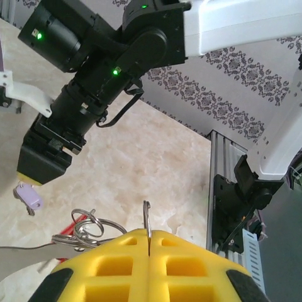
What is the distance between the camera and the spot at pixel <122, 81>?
26.7 cm
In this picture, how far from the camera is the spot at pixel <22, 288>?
29.1 cm
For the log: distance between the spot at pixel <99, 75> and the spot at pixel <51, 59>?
5.2 cm
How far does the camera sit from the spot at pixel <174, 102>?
78.4 cm
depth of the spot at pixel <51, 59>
25.3 cm
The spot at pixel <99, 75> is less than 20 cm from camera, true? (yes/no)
no
